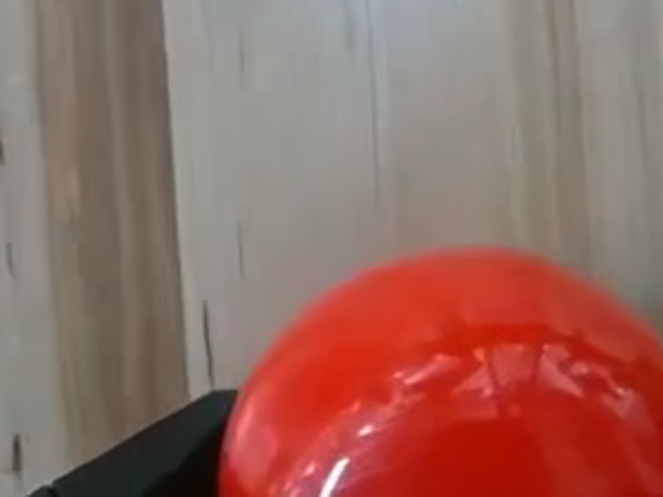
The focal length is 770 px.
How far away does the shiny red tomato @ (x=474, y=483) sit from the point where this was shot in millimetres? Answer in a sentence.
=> The depth of the shiny red tomato @ (x=474, y=483) is 67 millimetres.
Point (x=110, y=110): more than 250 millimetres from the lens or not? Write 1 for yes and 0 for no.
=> 0
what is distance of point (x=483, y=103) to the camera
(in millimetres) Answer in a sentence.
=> Point (x=483, y=103) has a depth from the camera of 101 millimetres.
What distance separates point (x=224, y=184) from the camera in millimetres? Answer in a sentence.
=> From the viewpoint of this photo, point (x=224, y=184) is 103 millimetres away.
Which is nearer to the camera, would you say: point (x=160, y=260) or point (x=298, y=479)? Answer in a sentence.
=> Point (x=160, y=260) and point (x=298, y=479) differ in depth, and the closer of them is point (x=298, y=479).
